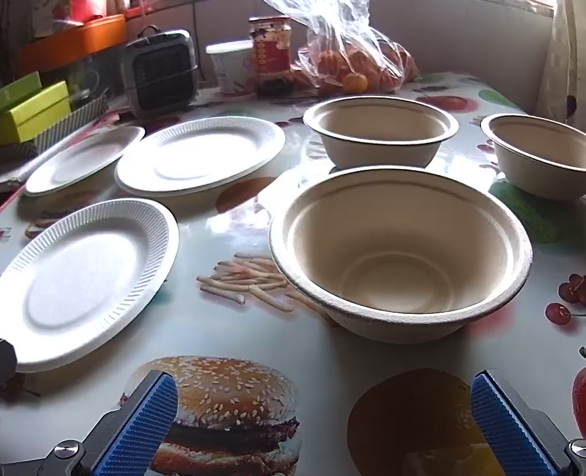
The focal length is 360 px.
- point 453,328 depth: 13 cm
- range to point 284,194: 29 cm
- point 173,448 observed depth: 13 cm
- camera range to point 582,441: 5 cm
